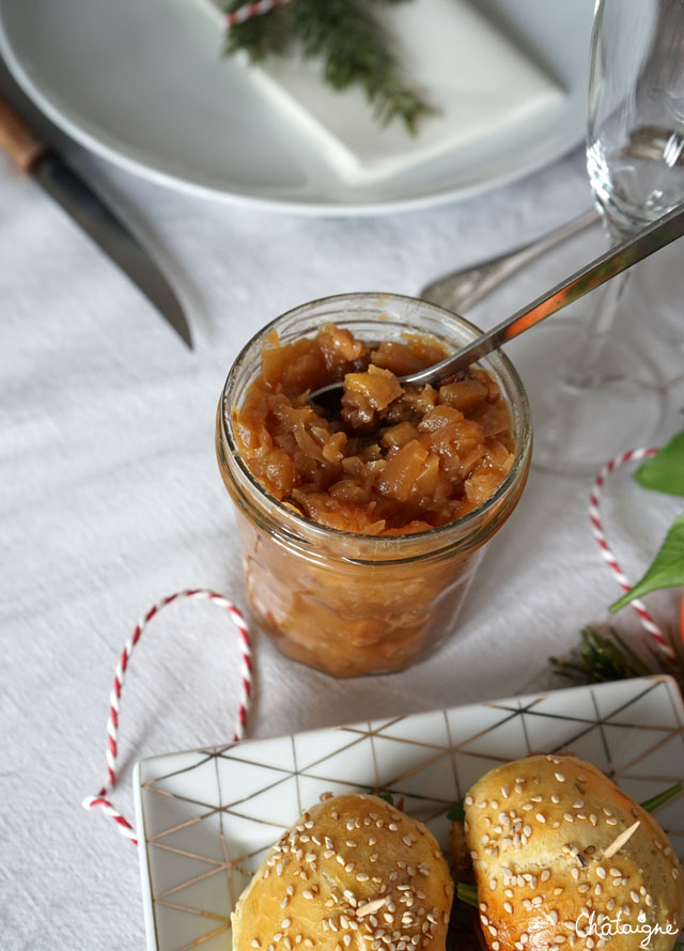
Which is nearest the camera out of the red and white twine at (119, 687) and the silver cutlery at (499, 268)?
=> the red and white twine
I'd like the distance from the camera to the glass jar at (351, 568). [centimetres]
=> 35.7 cm
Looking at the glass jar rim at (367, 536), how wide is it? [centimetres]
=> 7.9 cm
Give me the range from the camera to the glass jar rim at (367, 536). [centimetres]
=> 34.7 cm
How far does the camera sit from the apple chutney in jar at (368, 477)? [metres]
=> 0.364 m
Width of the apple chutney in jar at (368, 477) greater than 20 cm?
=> no
